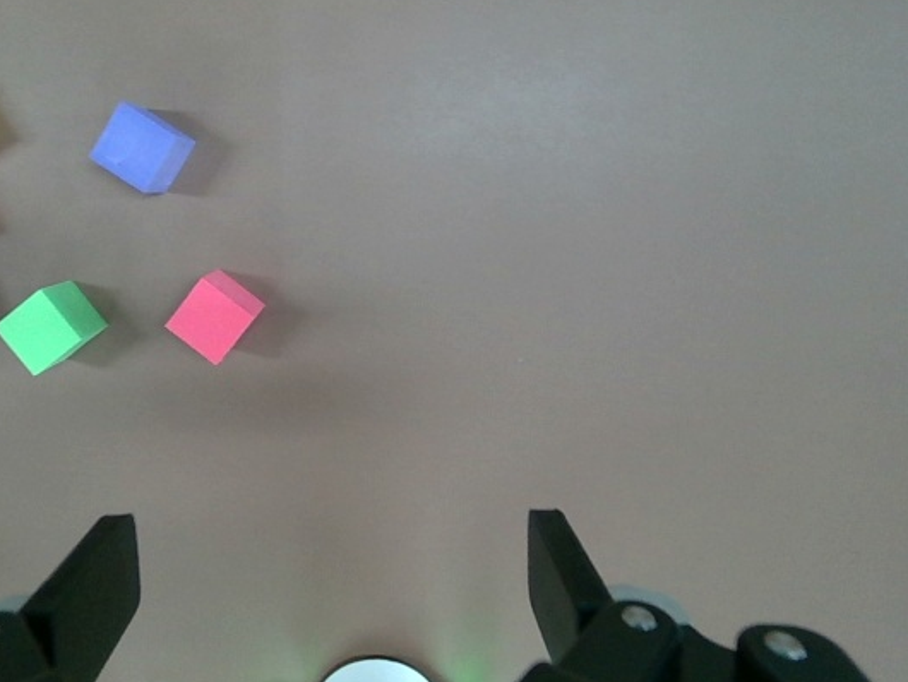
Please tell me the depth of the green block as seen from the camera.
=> 61.4 centimeters
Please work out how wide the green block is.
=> 8.3 centimeters
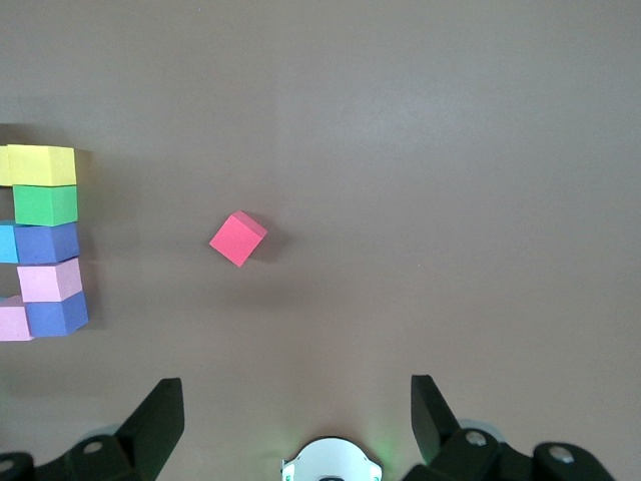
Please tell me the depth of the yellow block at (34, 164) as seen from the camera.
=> 58.0 centimeters
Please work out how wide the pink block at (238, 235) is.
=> 5.8 centimeters
